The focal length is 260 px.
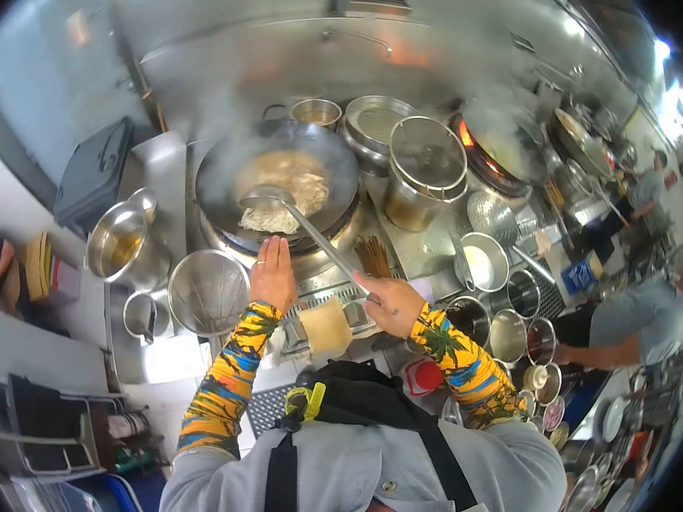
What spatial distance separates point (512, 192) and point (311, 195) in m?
0.80

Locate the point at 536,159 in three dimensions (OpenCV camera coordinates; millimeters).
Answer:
(841, -410, 826)

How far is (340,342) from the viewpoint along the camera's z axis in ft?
2.12

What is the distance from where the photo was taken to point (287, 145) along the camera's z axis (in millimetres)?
762

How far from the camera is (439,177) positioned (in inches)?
26.62

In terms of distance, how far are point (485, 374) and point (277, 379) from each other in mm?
1270

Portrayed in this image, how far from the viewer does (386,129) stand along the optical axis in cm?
89.8

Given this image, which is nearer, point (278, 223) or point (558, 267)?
point (278, 223)

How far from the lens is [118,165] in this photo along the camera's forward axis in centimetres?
75.2

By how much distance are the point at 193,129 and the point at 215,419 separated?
1.00 meters

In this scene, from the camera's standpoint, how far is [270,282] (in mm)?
447

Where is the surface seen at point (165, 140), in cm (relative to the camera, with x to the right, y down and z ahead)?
(-75.1, -50.7, 85.6)

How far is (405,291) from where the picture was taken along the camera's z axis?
0.37 metres

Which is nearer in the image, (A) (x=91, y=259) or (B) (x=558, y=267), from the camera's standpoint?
(A) (x=91, y=259)

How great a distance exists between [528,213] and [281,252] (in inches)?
46.08

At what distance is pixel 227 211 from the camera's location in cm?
62.1

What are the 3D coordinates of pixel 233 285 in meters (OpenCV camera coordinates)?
(-0.320, 0.086, 0.726)

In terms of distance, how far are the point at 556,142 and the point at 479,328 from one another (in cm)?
144.4

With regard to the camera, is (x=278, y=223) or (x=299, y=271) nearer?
(x=278, y=223)

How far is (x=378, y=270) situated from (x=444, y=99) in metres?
0.97

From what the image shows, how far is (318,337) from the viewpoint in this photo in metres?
0.65
